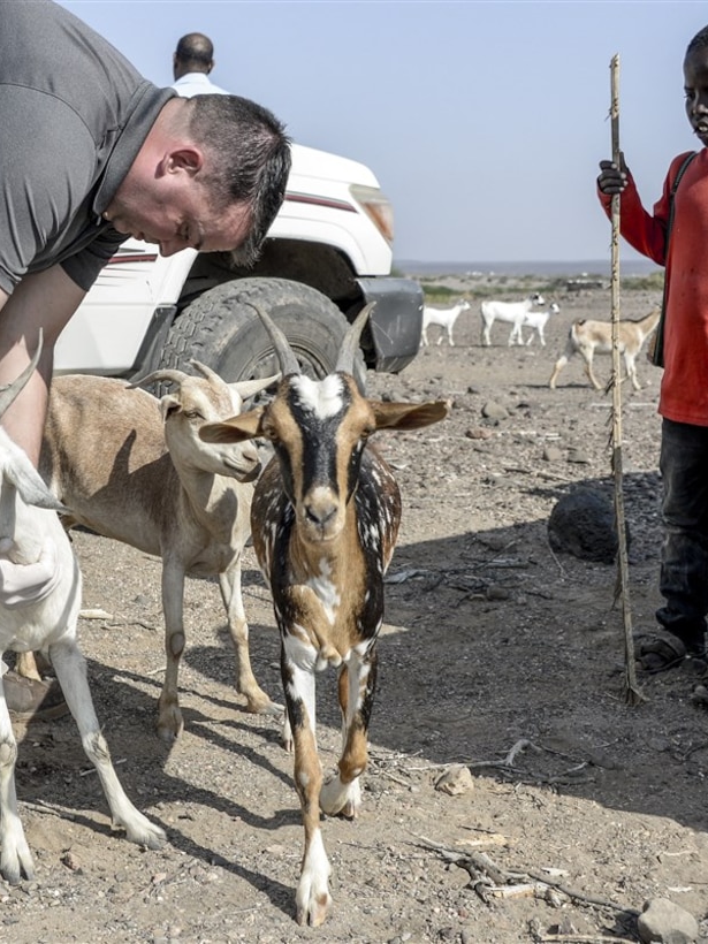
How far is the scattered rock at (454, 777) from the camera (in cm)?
422.7
